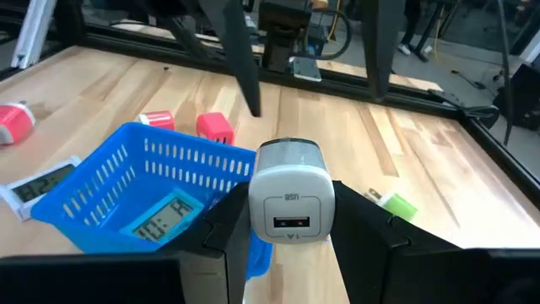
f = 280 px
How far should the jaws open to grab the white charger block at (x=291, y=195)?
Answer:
2.7 cm
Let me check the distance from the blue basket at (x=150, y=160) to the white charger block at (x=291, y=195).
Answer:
21.8 cm
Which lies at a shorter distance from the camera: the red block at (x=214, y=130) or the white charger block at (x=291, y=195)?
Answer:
the white charger block
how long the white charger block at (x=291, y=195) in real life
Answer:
3.9 cm
